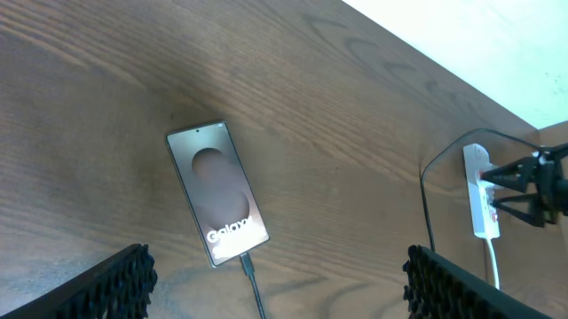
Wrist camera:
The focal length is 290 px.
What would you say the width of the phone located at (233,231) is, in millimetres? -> About 75 mm.
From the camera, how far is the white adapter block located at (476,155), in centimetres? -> 63.3 cm.
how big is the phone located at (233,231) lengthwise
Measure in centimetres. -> 15.9 cm, roughly.
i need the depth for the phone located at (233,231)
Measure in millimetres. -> It's about 338 mm away.
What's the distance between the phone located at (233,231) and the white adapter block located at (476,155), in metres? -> About 0.572 m apart.
